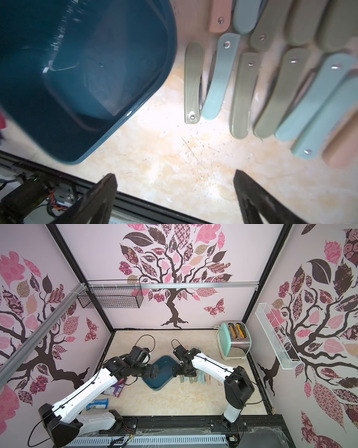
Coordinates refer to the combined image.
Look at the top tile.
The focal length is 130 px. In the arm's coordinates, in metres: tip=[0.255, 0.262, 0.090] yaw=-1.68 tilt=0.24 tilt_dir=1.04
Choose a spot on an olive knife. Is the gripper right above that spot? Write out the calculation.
Olive knife: pixel (191, 83)
Spot straight below the gripper: (191, 122)
Gap right in the picture ≈ -0.002 m
Gap up in the picture ≈ 0.053 m
Picture right, in the arm's axes = (cos(yaw), sin(yaw)) = (cos(-1.68), sin(-1.68)) = (-0.109, -0.994)
Picture up, in the arm's axes = (-sin(yaw), cos(yaw)) = (0.994, -0.109)
Move = gap right × picture right + gap up × picture up = -0.002 × (-0.109, -0.994) + 0.053 × (0.994, -0.109) = (0.053, -0.004) m
Target = tip + move = (0.255, 0.262) + (0.053, -0.004) = (0.308, 0.258) m
Distance to move = √(0.053² + (-0.004)²) = 0.053 m
Lined up (within 0.02 m)? 0.053 ≥ 0.02, so no
